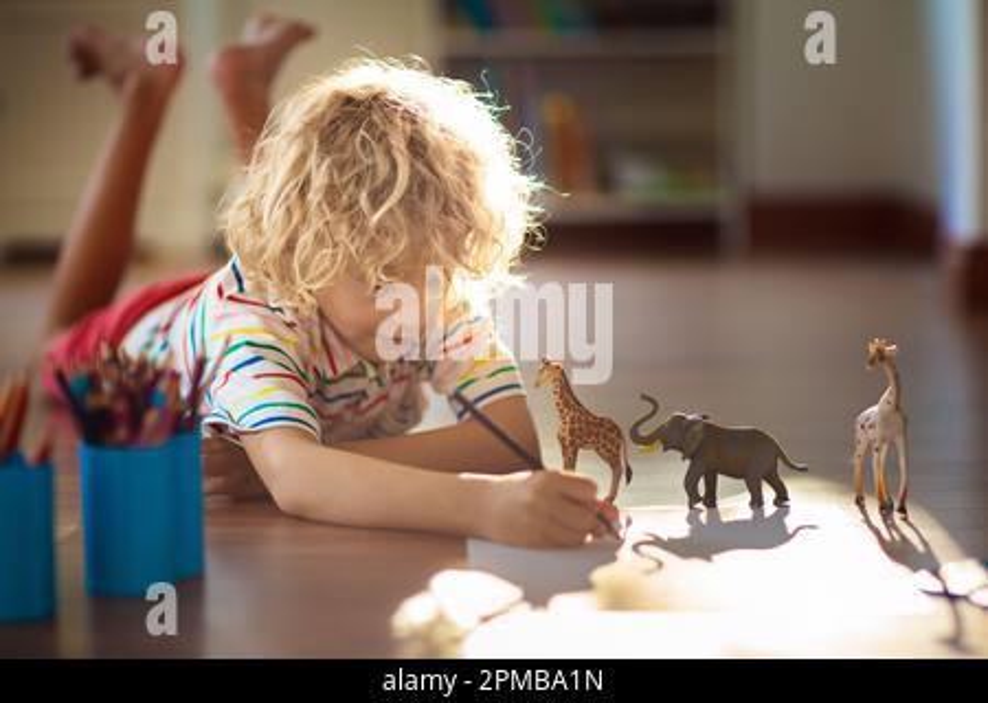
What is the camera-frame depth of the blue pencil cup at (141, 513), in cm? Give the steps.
Opposite edges: (141, 447), (141, 597)
Physical size across the view ≈ 9.7 cm
Size in the image = 597 − 447 = 150 px
Focal length ≈ 2760 px
Depth = focal length × physical size / size in the image = 2760 × 9.7 / 150 = 178.5 cm
